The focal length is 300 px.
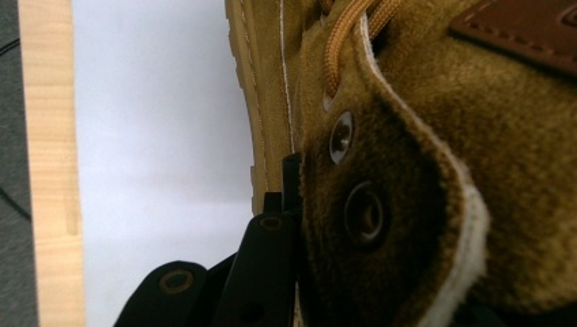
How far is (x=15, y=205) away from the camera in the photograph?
2.678 feet

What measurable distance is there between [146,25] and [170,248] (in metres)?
0.207

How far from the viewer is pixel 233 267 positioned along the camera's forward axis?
65 millimetres

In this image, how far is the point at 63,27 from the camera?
26.0cm

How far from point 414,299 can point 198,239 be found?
26.4 cm

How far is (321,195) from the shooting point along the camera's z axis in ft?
0.262

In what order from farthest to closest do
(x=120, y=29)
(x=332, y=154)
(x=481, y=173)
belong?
(x=120, y=29)
(x=332, y=154)
(x=481, y=173)

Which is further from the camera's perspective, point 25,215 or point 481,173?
point 25,215

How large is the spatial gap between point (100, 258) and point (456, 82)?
313mm

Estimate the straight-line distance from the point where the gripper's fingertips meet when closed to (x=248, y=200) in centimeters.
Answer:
18.8

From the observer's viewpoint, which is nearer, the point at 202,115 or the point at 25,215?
the point at 202,115

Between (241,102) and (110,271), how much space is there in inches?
7.87

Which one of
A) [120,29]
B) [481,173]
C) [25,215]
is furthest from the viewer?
[25,215]

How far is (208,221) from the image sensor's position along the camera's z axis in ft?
0.942

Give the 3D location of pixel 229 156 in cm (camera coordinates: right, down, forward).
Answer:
(-5.7, -0.7, 28.5)

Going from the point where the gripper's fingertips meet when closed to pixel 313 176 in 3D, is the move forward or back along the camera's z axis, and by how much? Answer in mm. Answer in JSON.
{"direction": "back", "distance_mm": 27}

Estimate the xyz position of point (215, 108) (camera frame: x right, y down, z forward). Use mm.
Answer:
(-69, -52, 279)

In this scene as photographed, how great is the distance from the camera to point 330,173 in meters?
0.079

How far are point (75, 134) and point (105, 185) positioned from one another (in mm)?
53

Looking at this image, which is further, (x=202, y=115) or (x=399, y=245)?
(x=202, y=115)

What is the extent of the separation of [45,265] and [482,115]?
0.361m

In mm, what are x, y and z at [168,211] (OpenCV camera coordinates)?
(-114, 46, 279)

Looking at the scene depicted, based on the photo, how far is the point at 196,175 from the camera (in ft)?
0.922

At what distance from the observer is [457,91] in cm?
6.4

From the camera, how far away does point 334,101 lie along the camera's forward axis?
0.083 meters

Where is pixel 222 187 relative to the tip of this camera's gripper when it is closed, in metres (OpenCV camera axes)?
(-0.074, 0.015, 0.173)

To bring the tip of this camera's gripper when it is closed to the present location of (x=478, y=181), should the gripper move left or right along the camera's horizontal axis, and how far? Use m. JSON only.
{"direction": "right", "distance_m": 0.025}
